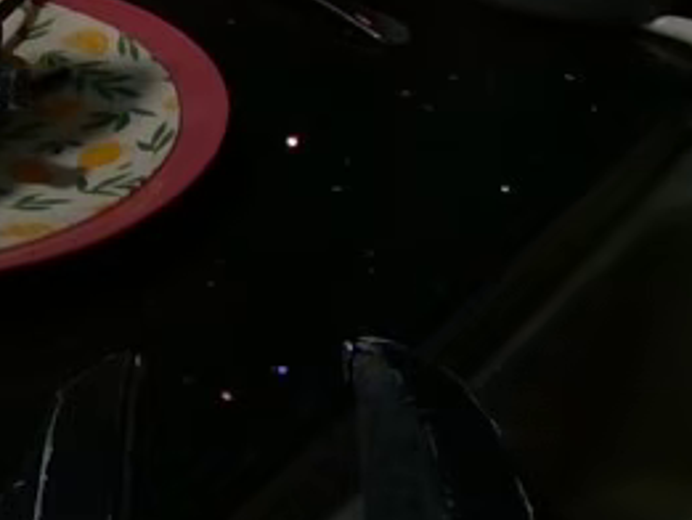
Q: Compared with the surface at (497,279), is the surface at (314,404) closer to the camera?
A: Yes
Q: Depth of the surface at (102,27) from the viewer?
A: Looks like 39.5 centimetres.
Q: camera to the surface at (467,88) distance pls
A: It's about 43.4 centimetres away.
